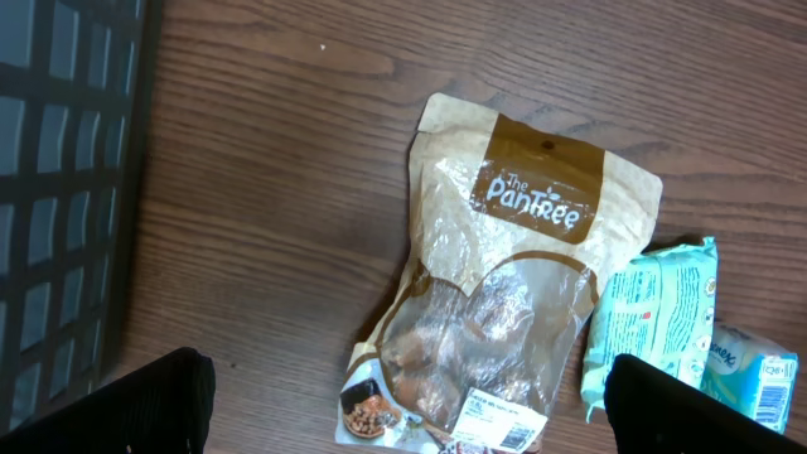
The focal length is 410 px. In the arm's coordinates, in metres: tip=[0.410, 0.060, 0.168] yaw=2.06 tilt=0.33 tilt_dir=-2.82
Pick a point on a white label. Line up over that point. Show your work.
White label: at (499, 424)
Going straight down, the gripper lands at: (387, 245)
Error right in the picture ~ 0.069 m
Error up in the picture ~ -0.105 m
Picture right, in the arm's axes = (cos(yaw), sin(yaw)) = (cos(2.06), sin(2.06)) = (-0.470, 0.883)
Picture up, in the arm's axes = (-sin(yaw), cos(yaw)) = (-0.883, -0.470)
Move = error right * picture right + error up * picture up = 0.069 * (-0.470, 0.883) + (-0.105) * (-0.883, -0.470) = (0.060, 0.110) m
New position = tip + move = (0.410, 0.060) + (0.060, 0.110) = (0.470, 0.170) m
Distance to move = sqrt(0.060**2 + 0.110**2) = 0.125 m
Lined up before moving (within 0.02 m)? 0.125 >= 0.02, so no
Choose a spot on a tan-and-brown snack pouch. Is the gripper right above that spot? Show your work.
Tan-and-brown snack pouch: at (534, 207)
Going straight down, the gripper lands at: (387, 245)
Error right in the picture ~ 0.083 m
Error up in the picture ~ 0.028 m
Picture right, in the arm's axes = (cos(yaw), sin(yaw)) = (cos(2.06), sin(2.06)) = (-0.470, 0.883)
Picture up, in the arm's axes = (-sin(yaw), cos(yaw)) = (-0.883, -0.470)
Move = error right * picture right + error up * picture up = 0.083 * (-0.470, 0.883) + 0.028 * (-0.883, -0.470) = (-0.064, 0.060) m
New position = tip + move = (0.410, 0.060) + (-0.064, 0.060) = (0.346, 0.120) m
Distance to move = sqrt((-0.064)**2 + 0.060**2) = 0.088 m
Lined up (within 0.02 m)? 0.088 >= 0.02, so no
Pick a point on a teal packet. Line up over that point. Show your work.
Teal packet: at (653, 310)
Going straight down, the gripper lands at: (387, 245)
Error right in the picture ~ 0.166 m
Error up in the picture ~ -0.036 m
Picture right, in the arm's axes = (cos(yaw), sin(yaw)) = (cos(2.06), sin(2.06)) = (-0.470, 0.883)
Picture up, in the arm's axes = (-sin(yaw), cos(yaw)) = (-0.883, -0.470)
Move = error right * picture right + error up * picture up = 0.166 * (-0.470, 0.883) + (-0.036) * (-0.883, -0.470) = (-0.046, 0.163) m
New position = tip + move = (0.410, 0.060) + (-0.046, 0.163) = (0.364, 0.223) m
Distance to move = sqrt((-0.046)**2 + 0.163**2) = 0.169 m
Lined up before moving (within 0.02 m)? 0.169 >= 0.02, so no
